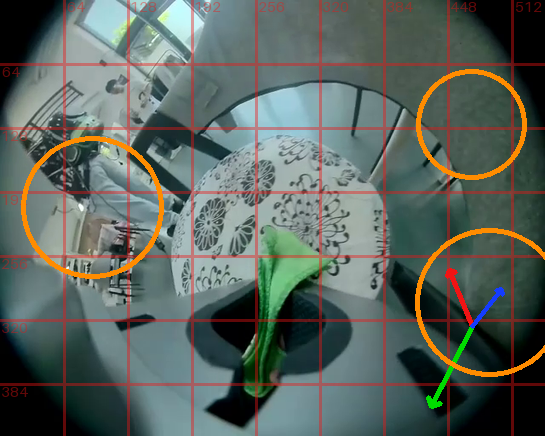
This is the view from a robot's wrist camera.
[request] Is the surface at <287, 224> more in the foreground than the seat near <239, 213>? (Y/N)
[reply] Y
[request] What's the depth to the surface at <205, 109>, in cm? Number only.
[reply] 20.4
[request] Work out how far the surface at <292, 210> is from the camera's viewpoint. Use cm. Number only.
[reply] 18.4
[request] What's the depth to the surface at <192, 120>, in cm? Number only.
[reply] 20.9
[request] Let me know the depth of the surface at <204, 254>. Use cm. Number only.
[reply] 21.7
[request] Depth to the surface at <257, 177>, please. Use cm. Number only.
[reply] 21.5
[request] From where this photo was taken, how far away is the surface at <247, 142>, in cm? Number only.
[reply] 107.2
